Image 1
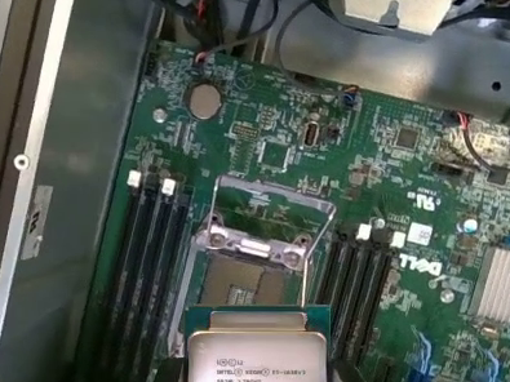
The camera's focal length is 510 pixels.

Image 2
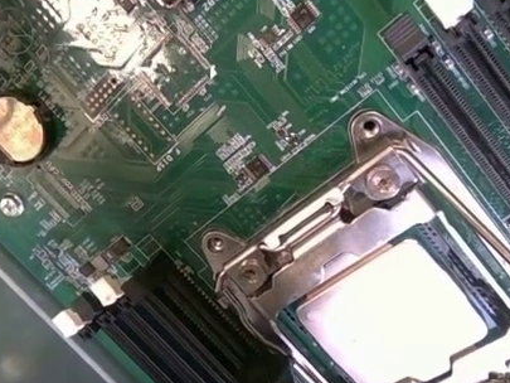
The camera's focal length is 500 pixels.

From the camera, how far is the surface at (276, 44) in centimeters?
12.9 cm

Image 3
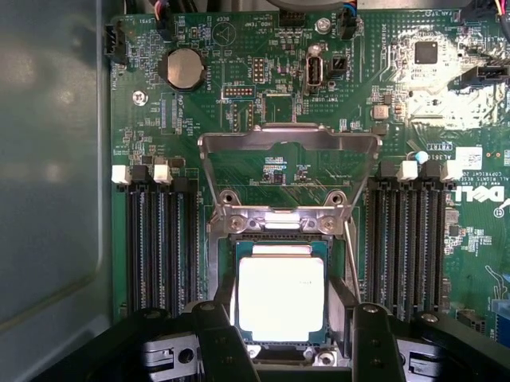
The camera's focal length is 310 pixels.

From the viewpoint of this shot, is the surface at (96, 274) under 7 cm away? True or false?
False

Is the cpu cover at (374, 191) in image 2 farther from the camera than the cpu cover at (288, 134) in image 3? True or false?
True

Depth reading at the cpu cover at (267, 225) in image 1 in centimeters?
30.7 cm

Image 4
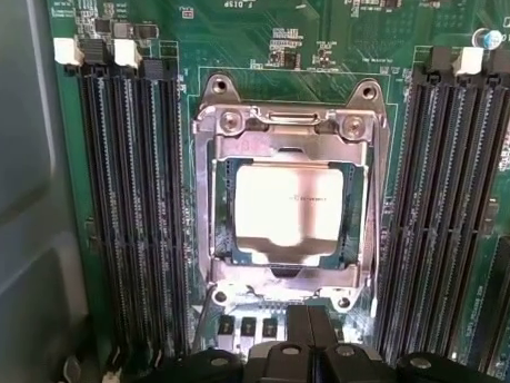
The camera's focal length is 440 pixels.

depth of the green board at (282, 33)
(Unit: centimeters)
15.7 cm

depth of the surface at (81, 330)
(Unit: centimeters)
20.9 cm

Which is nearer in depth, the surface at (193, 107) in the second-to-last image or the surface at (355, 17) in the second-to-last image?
The surface at (355, 17) in the second-to-last image

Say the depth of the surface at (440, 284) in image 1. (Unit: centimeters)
31.1 cm

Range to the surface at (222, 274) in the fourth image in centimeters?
18.9 cm

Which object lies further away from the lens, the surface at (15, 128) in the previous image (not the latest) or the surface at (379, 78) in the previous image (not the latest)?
The surface at (379, 78) in the previous image (not the latest)

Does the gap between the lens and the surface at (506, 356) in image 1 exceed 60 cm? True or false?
False

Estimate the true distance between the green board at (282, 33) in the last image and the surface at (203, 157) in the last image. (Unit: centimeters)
5.5 cm

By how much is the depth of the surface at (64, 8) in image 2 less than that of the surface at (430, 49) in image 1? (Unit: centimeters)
19.0 cm

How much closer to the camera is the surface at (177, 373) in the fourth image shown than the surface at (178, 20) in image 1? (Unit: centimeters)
22.4 cm

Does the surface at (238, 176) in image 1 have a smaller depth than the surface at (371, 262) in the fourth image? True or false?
False

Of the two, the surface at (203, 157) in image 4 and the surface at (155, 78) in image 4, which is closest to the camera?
The surface at (155, 78) in image 4

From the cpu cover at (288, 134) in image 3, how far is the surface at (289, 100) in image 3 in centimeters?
6.7 cm

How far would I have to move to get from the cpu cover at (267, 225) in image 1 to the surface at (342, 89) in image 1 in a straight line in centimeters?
8.8 cm

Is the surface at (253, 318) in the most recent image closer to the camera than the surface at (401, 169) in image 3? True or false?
False

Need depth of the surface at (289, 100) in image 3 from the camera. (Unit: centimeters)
15.9 cm

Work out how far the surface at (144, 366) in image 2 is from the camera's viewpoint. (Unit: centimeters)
16.6 cm

